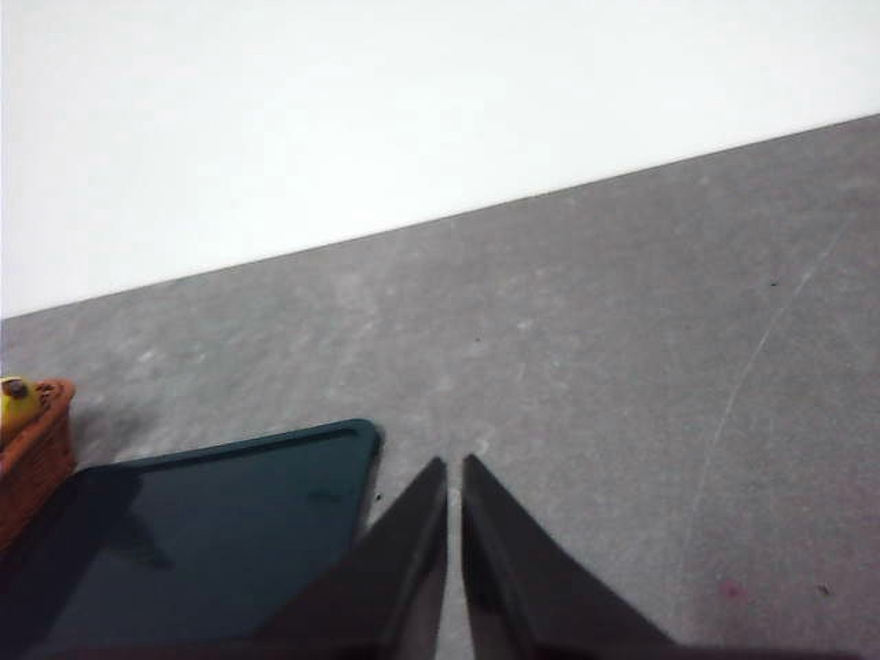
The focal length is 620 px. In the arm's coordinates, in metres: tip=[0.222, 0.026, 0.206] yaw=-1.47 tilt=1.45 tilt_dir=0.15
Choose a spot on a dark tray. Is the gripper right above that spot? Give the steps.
Dark tray: pixel (208, 528)
Going straight down, the gripper lands: below the picture
Error right in the picture ~ -0.224 m
Error up in the picture ~ 0.201 m
Picture right, in the arm's axes = (cos(yaw), sin(yaw)) = (cos(-1.47), sin(-1.47)) = (0.101, -0.995)
Picture up, in the arm's axes = (-sin(yaw), cos(yaw)) = (0.995, 0.101)
Move = error right * picture right + error up * picture up = -0.224 * (0.101, -0.995) + 0.201 * (0.995, 0.101) = (0.177, 0.243) m
Target = tip + move = (0.222, 0.026) + (0.177, 0.243) = (0.399, 0.269) m
Distance to move = sqrt(0.177**2 + 0.243**2) = 0.301 m
Lined up (within 0.02 m)? 0.301 >= 0.02, so no
